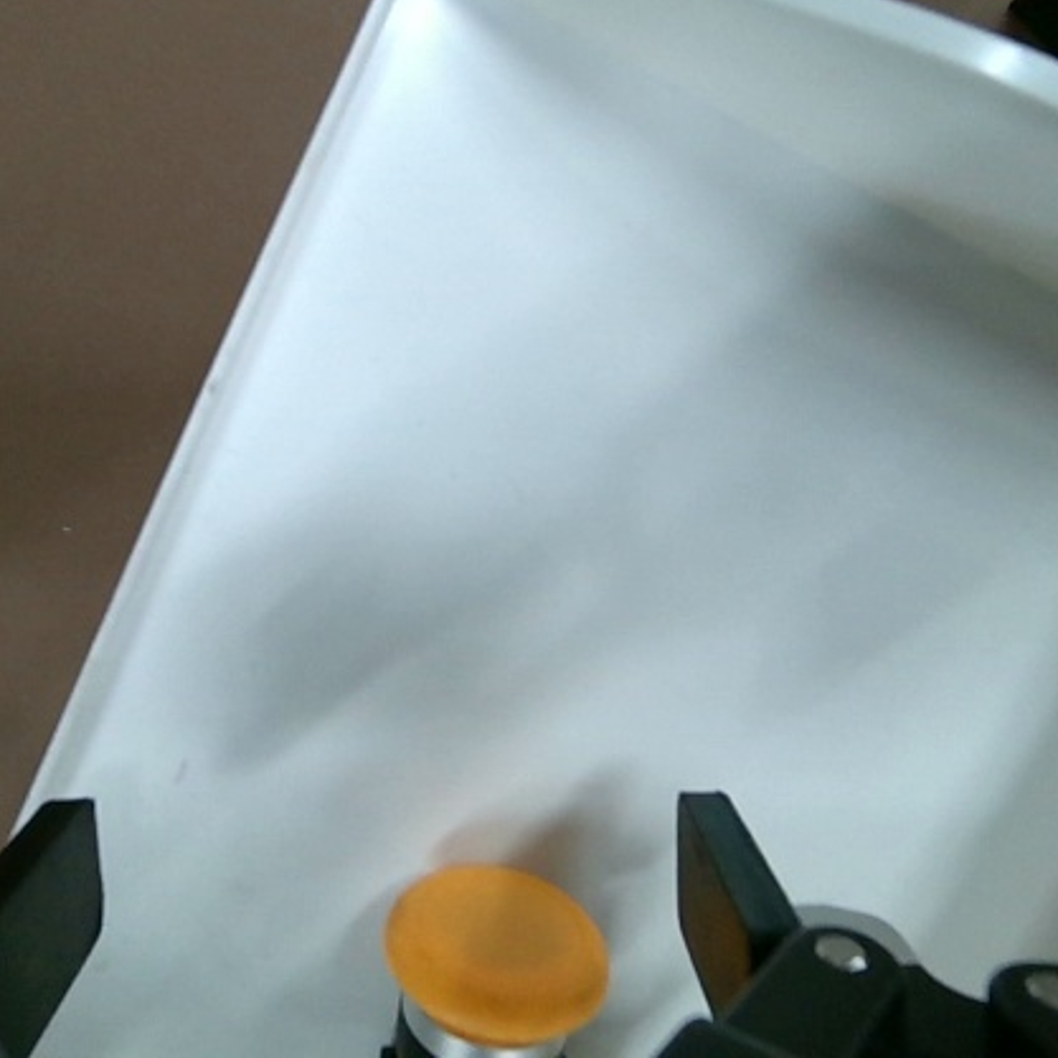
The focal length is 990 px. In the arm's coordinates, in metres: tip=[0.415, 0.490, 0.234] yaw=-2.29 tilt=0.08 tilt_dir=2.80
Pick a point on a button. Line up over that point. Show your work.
Button: pixel (493, 955)
Where the gripper would land: (390, 752)
Offset right in the image ≈ 0.018 m
Offset up in the image ≈ -0.023 m
Image right, in the arm's axes = (cos(yaw), sin(yaw)) = (cos(-2.29), sin(-2.29)) = (-0.659, -0.752)
Image up, in the arm's axes = (-sin(yaw), cos(yaw)) = (0.752, -0.659)
Move = offset right * image right + offset up * image up = 0.018 * (-0.659, -0.752) + (-0.023) * (0.752, -0.659) = (-0.029, 0.002) m
Goal = tip + move = (0.415, 0.490) + (-0.029, 0.002) = (0.386, 0.492) m
Length of the move = sqrt((-0.029)^2 + 0.002^2) = 0.029 m
Lined up before the move (within 0.02 m)? 0.029 >= 0.02, so no
